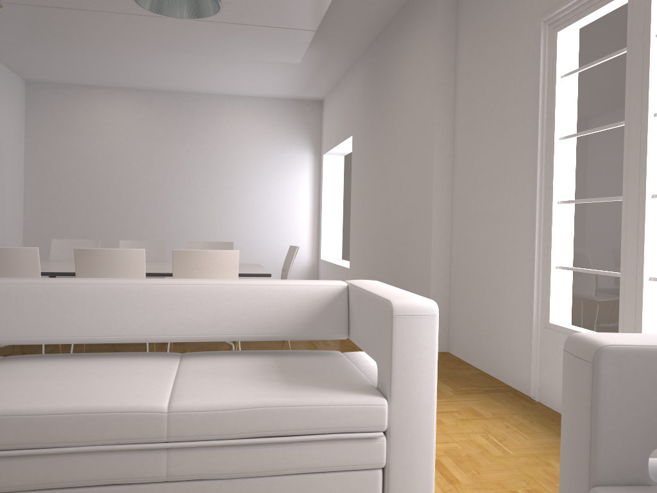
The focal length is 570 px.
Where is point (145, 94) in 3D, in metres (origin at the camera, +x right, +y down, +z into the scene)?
(-3.27, -2.51, 10.15)

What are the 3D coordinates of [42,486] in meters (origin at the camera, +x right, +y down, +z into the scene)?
(-0.90, 0.79, 1.79)

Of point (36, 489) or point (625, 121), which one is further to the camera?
point (625, 121)

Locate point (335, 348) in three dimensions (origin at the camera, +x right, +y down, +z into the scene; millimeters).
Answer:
(67, 1045, 5201)

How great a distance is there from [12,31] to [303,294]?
6.07m

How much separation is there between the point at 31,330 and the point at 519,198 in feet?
10.3

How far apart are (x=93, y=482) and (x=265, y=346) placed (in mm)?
3443

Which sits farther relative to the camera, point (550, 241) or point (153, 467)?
point (550, 241)

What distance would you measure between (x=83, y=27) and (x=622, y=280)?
614 centimetres

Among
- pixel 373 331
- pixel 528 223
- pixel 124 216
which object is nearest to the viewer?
pixel 373 331

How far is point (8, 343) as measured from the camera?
7.66 feet

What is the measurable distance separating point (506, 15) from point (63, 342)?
3.71 m

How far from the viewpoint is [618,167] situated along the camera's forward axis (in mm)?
3095

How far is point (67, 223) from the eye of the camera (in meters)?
9.93

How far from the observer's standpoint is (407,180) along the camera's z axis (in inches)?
230

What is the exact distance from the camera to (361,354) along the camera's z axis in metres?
2.72

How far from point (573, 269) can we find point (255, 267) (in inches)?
112

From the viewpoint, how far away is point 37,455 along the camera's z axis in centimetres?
178

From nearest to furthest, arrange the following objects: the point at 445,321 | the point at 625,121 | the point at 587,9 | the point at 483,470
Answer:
the point at 483,470
the point at 625,121
the point at 587,9
the point at 445,321

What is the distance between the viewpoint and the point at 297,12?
5884mm

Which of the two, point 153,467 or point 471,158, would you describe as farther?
point 471,158

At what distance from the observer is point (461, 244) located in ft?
16.2

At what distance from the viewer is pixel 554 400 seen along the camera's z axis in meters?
3.54
